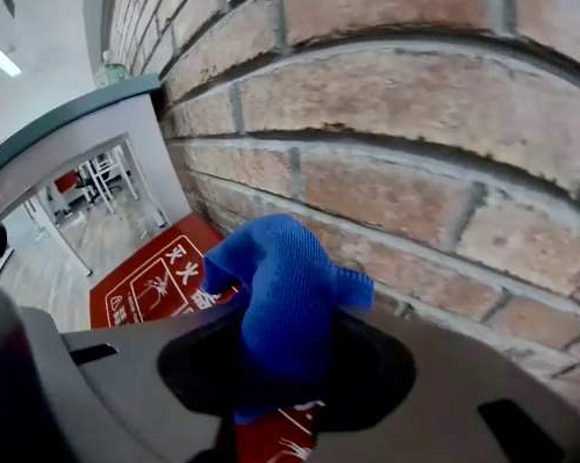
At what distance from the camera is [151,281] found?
15.5cm

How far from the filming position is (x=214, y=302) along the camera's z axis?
0.457 feet

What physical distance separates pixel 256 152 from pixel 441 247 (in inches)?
6.60

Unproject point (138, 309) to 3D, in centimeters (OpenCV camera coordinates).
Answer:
(-14.4, 8.0, 13.3)

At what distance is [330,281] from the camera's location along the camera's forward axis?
83mm

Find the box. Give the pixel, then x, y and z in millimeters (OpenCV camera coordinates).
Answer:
(149, 274), at (-154, 51, 162)

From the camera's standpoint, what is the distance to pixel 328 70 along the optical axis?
7.5 cm

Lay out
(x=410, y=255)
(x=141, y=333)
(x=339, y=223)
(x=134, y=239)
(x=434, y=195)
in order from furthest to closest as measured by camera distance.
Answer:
(x=134, y=239) > (x=339, y=223) > (x=410, y=255) > (x=434, y=195) > (x=141, y=333)

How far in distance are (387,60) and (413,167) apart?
0.06 m

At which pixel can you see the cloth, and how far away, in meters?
(283, 281), 0.076 meters

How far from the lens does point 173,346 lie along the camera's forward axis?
0.05m

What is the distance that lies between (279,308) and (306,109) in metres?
0.12

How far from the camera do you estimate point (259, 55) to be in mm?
89

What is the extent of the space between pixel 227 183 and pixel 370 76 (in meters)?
0.21

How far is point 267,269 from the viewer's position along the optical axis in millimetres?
82

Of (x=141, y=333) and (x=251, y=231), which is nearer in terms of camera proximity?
(x=141, y=333)

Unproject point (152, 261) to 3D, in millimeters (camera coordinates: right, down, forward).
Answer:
(-160, 39, 175)

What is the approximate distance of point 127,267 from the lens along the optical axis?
173 mm

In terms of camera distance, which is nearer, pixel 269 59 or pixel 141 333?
pixel 141 333
